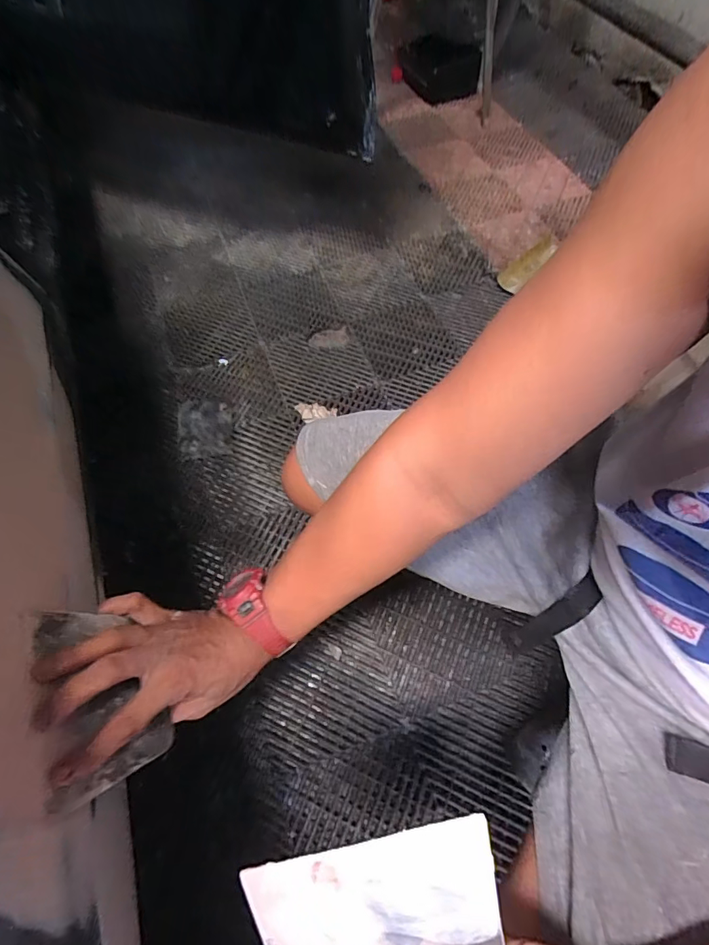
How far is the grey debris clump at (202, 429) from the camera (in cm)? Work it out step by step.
Opposite edges: (205, 399), (205, 458)
Actual size ≈ 12.1 cm
Size in the image = 458 - 399 = 59 px
Focal length ≈ 450 px
Distance from the camera = focal length * actual size / size in the image = 450 * 12.1 / 59 = 92.3 cm
